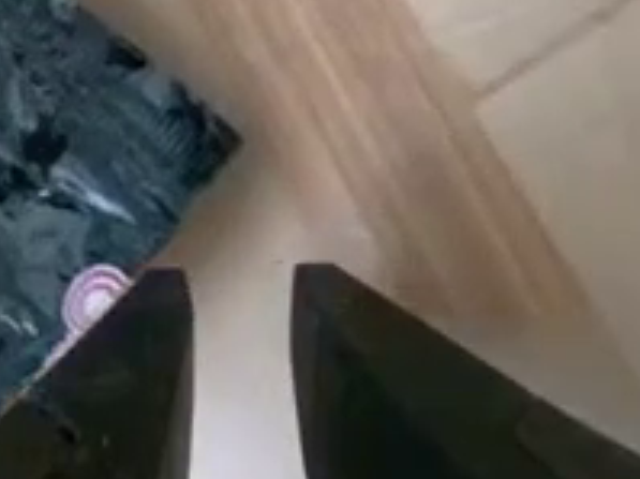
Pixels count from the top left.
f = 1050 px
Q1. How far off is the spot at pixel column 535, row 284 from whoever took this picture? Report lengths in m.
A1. Maybe 0.101 meters.

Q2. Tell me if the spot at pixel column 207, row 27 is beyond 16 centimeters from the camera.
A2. No

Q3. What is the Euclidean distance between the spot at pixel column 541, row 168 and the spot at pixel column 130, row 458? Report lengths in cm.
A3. Just about 4.8 centimeters.

